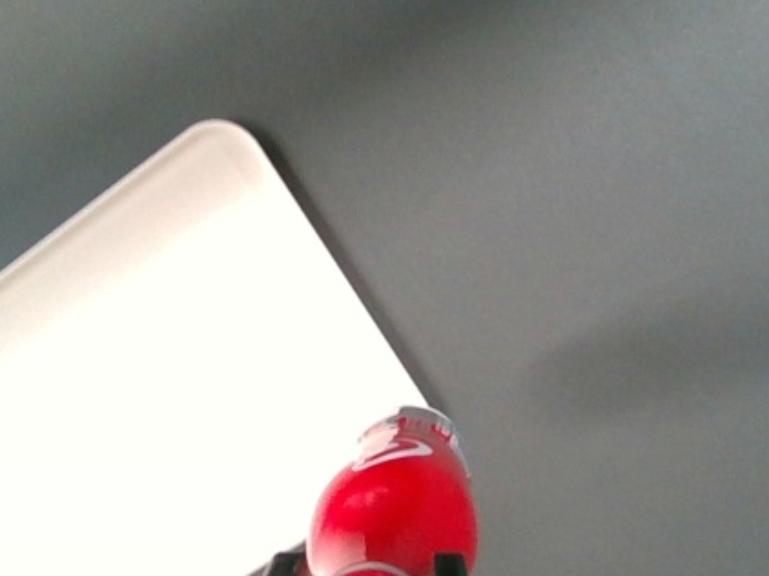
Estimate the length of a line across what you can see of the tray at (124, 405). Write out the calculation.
Real span ≈ 26.7 cm
Opposite edges: (27, 253), (247, 573)
Apparent span = √((247 − 27)² + (573 − 253)²) = 388 px
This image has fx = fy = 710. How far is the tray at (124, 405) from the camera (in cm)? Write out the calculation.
Distance from the camera = focal length × real span / apparent span = 710 × 26.7 / 388 = 48.9 cm
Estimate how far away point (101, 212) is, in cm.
46.8
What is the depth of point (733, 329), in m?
0.430
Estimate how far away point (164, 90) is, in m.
0.455
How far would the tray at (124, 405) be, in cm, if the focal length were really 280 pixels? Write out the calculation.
Distance from the camera = focal length × real span / apparent span = 280 × 26.7 / 388 = 19.3 cm
